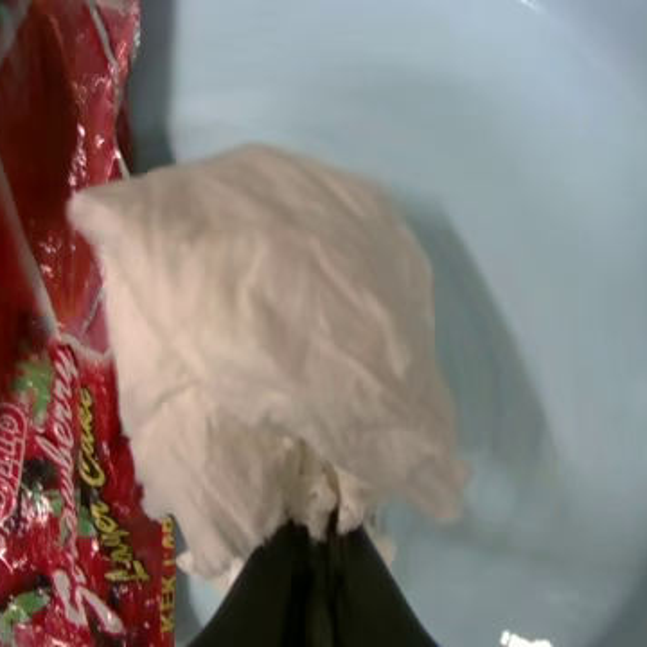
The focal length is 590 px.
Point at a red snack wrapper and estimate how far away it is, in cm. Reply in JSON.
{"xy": [15, 360], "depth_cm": 10.6}
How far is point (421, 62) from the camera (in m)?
0.092
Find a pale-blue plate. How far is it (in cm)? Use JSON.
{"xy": [608, 270], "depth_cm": 9.1}
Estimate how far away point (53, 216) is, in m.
0.100
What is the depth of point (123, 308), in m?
0.082
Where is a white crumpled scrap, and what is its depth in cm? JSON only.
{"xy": [266, 342], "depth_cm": 7.9}
